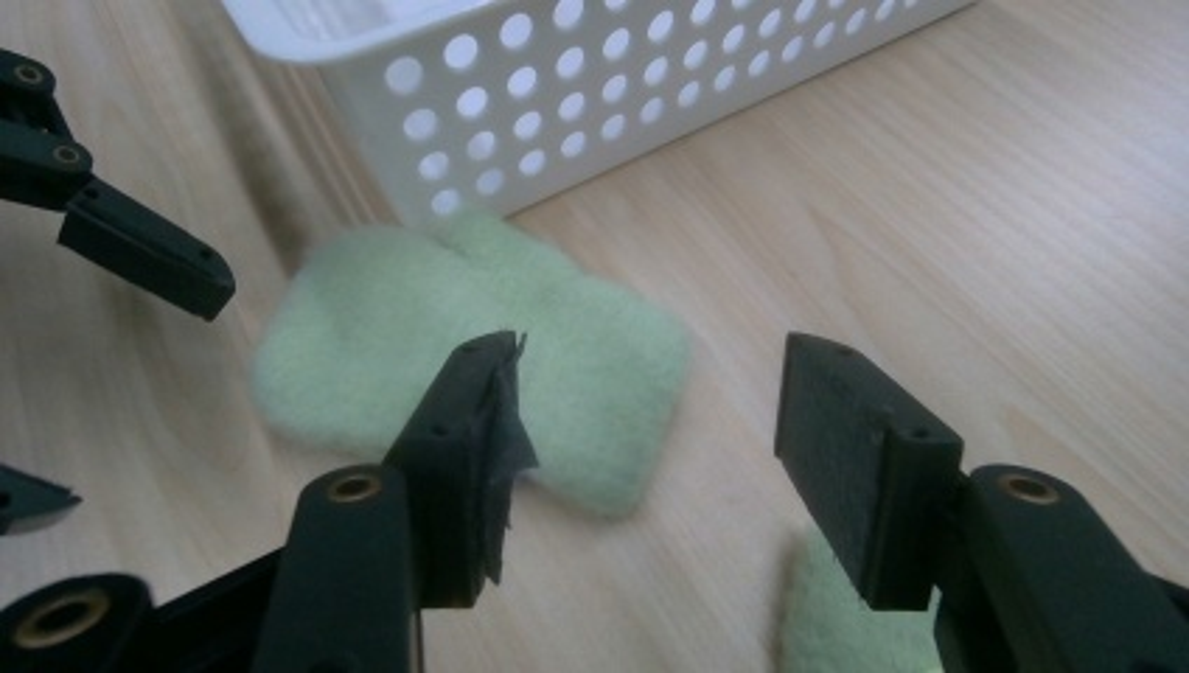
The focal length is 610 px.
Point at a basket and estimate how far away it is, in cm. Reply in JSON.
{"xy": [506, 96], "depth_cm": 16.6}
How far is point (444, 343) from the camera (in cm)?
16.0
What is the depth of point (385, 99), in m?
0.14
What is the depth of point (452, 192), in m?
0.18
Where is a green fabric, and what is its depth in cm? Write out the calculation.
Position in the image: (402, 290)
Edges: (284, 305), (677, 396)
Size in pixels = √((677 − 284)² + (396 − 305)²) = 403 px
Actual size ≈ 11.0 cm
Distance = focal length × actual size / size in pixels = 610 × 11.0 / 403 = 16.7 cm
